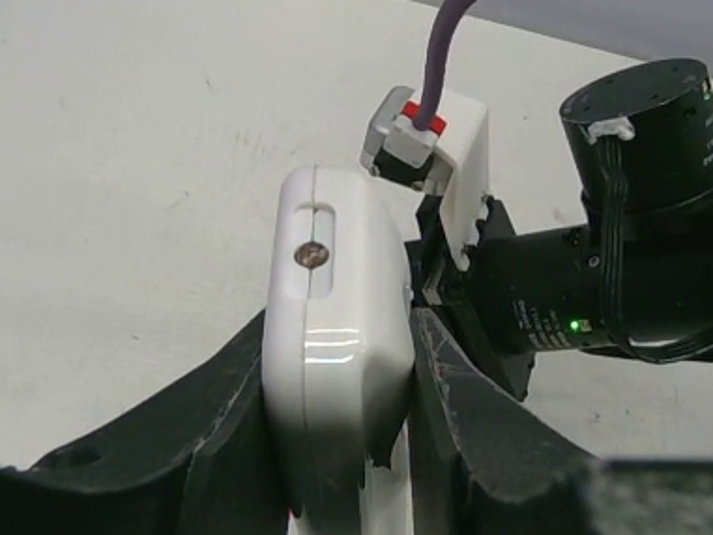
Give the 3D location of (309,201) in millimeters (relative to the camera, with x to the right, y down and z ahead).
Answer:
(-7, -11, 116)

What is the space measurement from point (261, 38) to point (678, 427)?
440 millimetres

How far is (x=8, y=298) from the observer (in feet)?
1.37

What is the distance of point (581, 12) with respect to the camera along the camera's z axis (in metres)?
0.77

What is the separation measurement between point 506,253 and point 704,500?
30.3 cm

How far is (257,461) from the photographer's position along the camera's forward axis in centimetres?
10.0

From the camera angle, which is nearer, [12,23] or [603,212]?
[603,212]

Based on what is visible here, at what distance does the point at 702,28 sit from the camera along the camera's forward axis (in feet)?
2.55

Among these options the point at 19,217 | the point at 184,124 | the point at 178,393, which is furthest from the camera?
the point at 184,124

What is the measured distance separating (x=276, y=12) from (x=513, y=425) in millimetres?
616

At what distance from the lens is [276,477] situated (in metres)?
0.12

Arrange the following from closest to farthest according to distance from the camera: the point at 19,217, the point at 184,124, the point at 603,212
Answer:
the point at 603,212 → the point at 19,217 → the point at 184,124

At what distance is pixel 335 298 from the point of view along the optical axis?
0.10 meters

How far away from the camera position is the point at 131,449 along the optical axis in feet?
0.26

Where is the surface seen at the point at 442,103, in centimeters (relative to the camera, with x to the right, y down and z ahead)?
(3.7, -7.0, 31.2)

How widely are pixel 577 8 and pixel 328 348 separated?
30.05 inches

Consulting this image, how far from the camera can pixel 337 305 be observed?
10.3cm

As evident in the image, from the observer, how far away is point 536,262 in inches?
12.57

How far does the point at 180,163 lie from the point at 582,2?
48.7cm

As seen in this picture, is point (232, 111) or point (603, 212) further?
point (232, 111)

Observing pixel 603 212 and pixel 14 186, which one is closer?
pixel 603 212

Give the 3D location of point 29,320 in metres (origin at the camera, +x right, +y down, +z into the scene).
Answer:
(-0.181, 0.029, 0.412)

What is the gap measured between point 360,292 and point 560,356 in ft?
1.36
